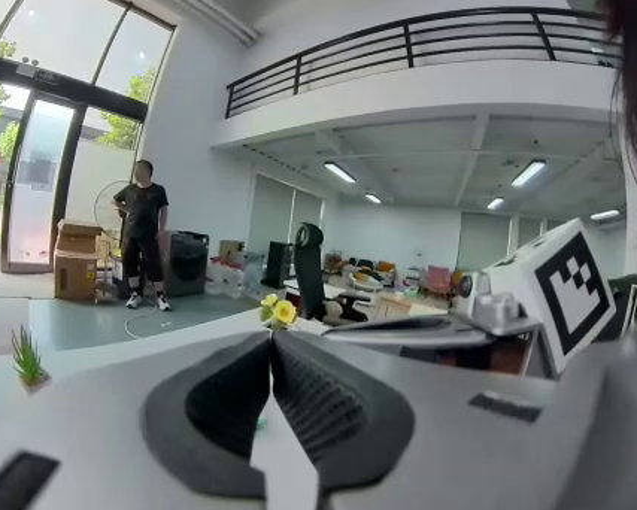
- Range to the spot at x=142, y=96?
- 2184 millimetres
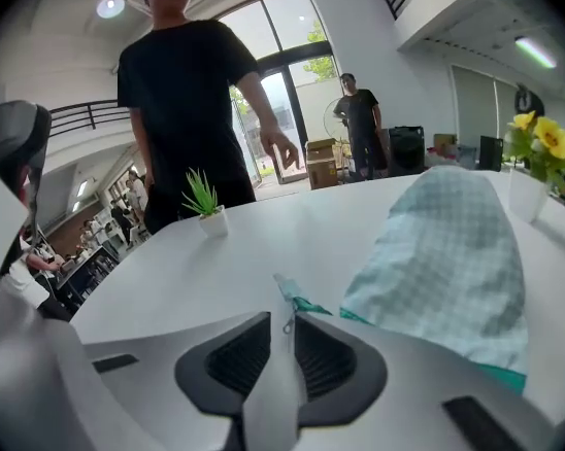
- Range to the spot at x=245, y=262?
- 197 millimetres
